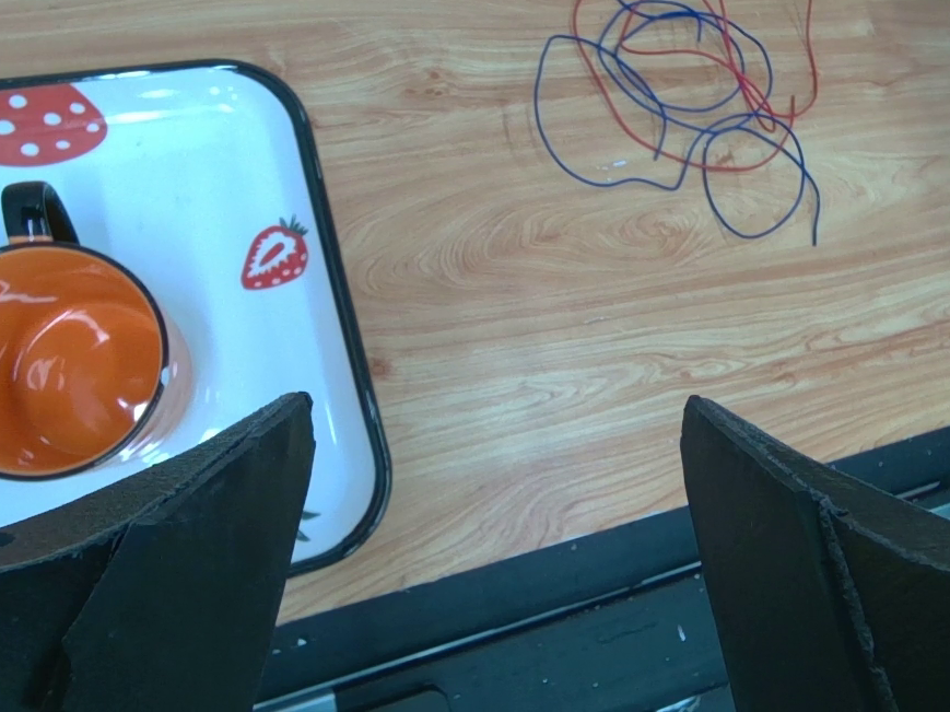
> Left or right in the image: which way should the orange mug be moved to line up with the gripper?
right
> With the tray at pixel <210, 138> as reference, answer right or left: where is the orange mug in the image?
left
> If the orange mug were slid to the tray at pixel <210, 138>, which way would it move in the image, down or up?
up
